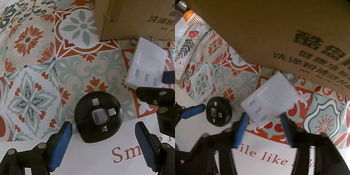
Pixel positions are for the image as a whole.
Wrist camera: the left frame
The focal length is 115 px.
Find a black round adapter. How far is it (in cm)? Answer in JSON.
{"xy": [97, 117], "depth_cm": 11.4}
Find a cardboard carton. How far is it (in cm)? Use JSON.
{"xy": [151, 0], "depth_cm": 7.4}
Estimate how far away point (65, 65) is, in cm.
14.1
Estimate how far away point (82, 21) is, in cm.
15.1
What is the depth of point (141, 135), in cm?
9.7
